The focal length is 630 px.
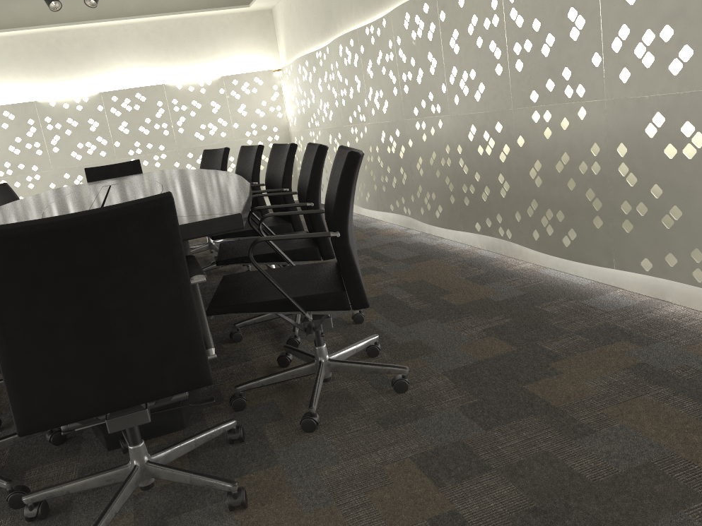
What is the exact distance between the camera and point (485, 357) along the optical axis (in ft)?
6.87

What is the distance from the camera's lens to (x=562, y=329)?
7.32 ft

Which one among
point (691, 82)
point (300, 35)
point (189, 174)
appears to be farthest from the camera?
point (300, 35)

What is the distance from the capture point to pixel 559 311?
7.89ft

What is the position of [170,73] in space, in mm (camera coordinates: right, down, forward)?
(-1837, -1922, 6362)

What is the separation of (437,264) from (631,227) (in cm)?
113

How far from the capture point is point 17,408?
4.25 feet

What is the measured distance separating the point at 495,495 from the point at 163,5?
6.15 metres

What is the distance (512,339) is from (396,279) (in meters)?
1.06

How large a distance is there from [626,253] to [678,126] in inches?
21.6

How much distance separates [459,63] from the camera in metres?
3.20

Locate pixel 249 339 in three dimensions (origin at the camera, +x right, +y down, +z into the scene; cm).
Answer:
(-43, 32, 264)

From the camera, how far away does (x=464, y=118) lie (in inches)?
128

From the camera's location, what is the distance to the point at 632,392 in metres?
1.73

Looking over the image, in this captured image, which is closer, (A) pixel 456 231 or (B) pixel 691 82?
(B) pixel 691 82

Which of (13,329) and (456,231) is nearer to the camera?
(13,329)

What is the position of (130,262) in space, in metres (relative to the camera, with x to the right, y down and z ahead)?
(-0.46, 0.00, 1.30)

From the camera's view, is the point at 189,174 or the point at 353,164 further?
the point at 189,174

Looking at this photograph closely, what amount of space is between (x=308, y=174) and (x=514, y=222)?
3.53 feet

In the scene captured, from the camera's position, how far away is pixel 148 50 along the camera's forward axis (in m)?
6.26

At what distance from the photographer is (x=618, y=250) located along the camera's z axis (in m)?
2.42

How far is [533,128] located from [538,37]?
38cm

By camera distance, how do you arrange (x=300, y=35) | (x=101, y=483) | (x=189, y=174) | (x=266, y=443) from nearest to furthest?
(x=101, y=483) < (x=266, y=443) < (x=189, y=174) < (x=300, y=35)
